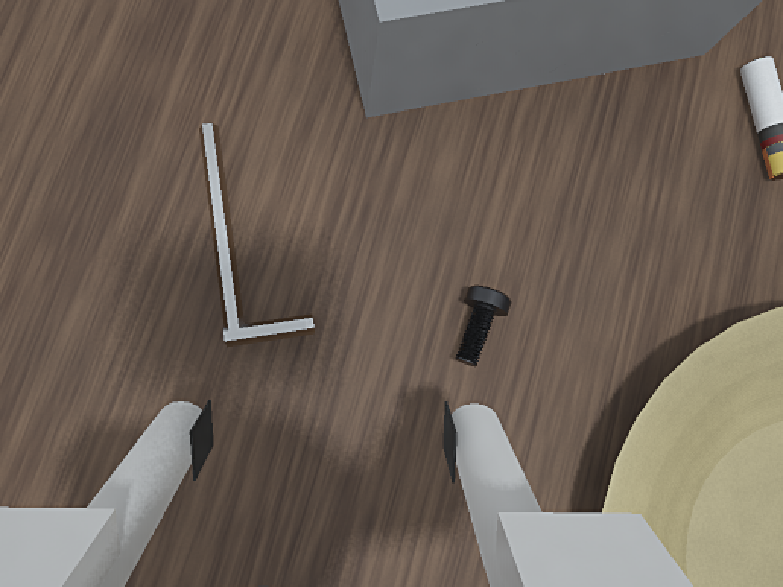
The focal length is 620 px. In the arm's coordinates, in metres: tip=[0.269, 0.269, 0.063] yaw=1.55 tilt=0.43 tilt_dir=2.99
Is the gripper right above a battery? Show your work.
Battery: at (771, 119)
Going straight down, the gripper lands at: (327, 419)
Error right in the image ~ 0.158 m
Error up in the image ~ 0.108 m
Image right, in the arm's axes = (cos(yaw), sin(yaw)) = (cos(1.55), sin(1.55)) = (0.021, 1.000)
Image up, in the arm's axes = (-sin(yaw), cos(yaw)) = (-1.000, 0.021)
Move = error right * image right + error up * image up = 0.158 * (0.021, 1.000) + 0.108 * (-1.000, 0.021) = (-0.105, 0.160) m
Goal = tip + move = (0.269, 0.269) + (-0.105, 0.160) = (0.164, 0.429) m
Distance to move = sqrt((-0.105)**2 + 0.160**2) = 0.191 m
Lined up (within 0.02 m)? 0.191 >= 0.02, so no
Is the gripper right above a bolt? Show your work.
Bolt: at (481, 321)
Going straight down, the gripper lands at: (327, 419)
Error right in the image ~ 0.050 m
Error up in the image ~ 0.033 m
Image right, in the arm's axes = (cos(yaw), sin(yaw)) = (cos(1.55), sin(1.55)) = (0.021, 1.000)
Image up, in the arm's axes = (-sin(yaw), cos(yaw)) = (-1.000, 0.021)
Move = error right * image right + error up * image up = 0.050 * (0.021, 1.000) + 0.033 * (-1.000, 0.021) = (-0.032, 0.051) m
Goal = tip + move = (0.269, 0.269) + (-0.032, 0.051) = (0.237, 0.320) m
Distance to move = sqrt((-0.032)**2 + 0.051**2) = 0.060 m
Lined up (within 0.02 m)? 0.060 >= 0.02, so no
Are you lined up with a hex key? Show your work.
Hex key: at (228, 262)
Going straight down, the gripper lands at: (327, 419)
Error right in the image ~ -0.034 m
Error up in the image ~ 0.052 m
Image right, in the arm's axes = (cos(yaw), sin(yaw)) = (cos(1.55), sin(1.55)) = (0.021, 1.000)
Image up, in the arm's axes = (-sin(yaw), cos(yaw)) = (-1.000, 0.021)
Move = error right * image right + error up * image up = -0.034 * (0.021, 1.000) + 0.052 * (-1.000, 0.021) = (-0.053, -0.033) m
Goal = tip + move = (0.269, 0.269) + (-0.053, -0.033) = (0.216, 0.236) m
Distance to move = sqrt((-0.053)**2 + (-0.033)**2) = 0.062 m
Lined up (within 0.02 m)? 0.062 >= 0.02, so no
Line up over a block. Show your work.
Block: at (538, 9)
Going straight down, the gripper lands at: (327, 419)
Error right in the image ~ 0.060 m
Error up in the image ~ 0.120 m
Image right, in the arm's axes = (cos(yaw), sin(yaw)) = (cos(1.55), sin(1.55)) = (0.021, 1.000)
Image up, in the arm's axes = (-sin(yaw), cos(yaw)) = (-1.000, 0.021)
Move = error right * image right + error up * image up = 0.060 * (0.021, 1.000) + 0.120 * (-1.000, 0.021) = (-0.119, 0.063) m
Goal = tip + move = (0.269, 0.269) + (-0.119, 0.063) = (0.150, 0.332) m
Distance to move = sqrt((-0.119)**2 + 0.063**2) = 0.135 m
Lined up before the move (within 0.02 m)? 0.135 >= 0.02, so no
